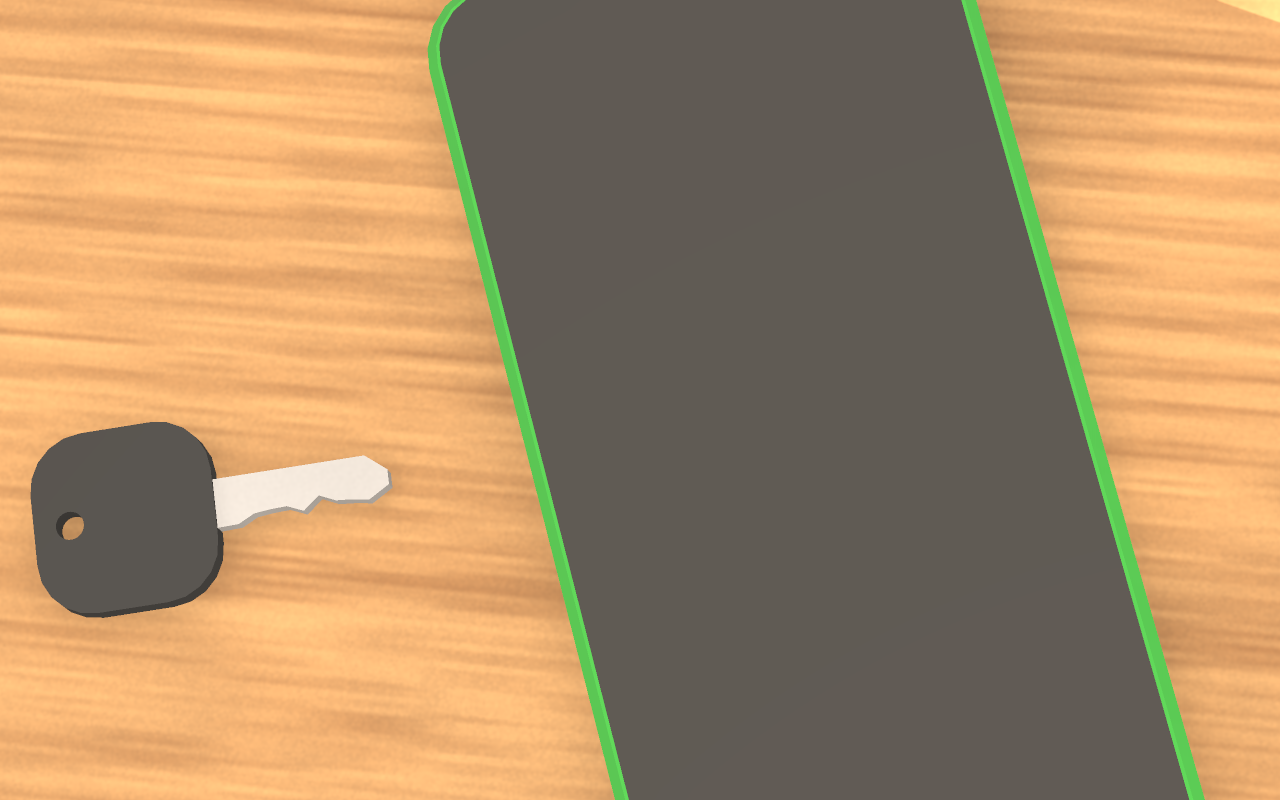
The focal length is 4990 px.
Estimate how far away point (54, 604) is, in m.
0.697
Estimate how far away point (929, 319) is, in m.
0.680
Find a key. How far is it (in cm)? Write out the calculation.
Pixel: (161, 513)
Edge pixels: (34, 534), (390, 478)
Apparent span = √((390 - 34)² + (534 - 478)²) = 360 px
Physical span ≈ 5.1 cm
Distance = focal length × physical span / apparent span = 4990 × 5.1 / 360 = 70.7 cm
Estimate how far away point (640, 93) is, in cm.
69.3
